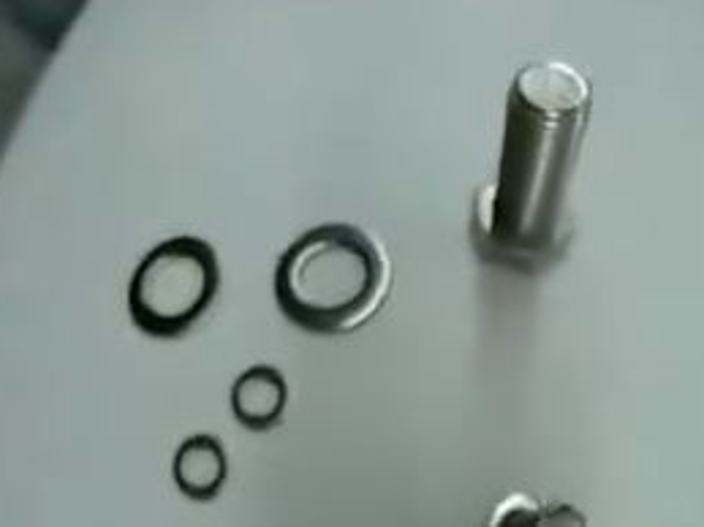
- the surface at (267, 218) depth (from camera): 0.194 meters
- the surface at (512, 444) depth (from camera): 0.148 meters
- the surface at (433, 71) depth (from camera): 0.215 meters
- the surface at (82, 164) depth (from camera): 0.225 meters
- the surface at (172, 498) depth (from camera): 0.156 meters
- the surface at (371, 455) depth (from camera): 0.153 meters
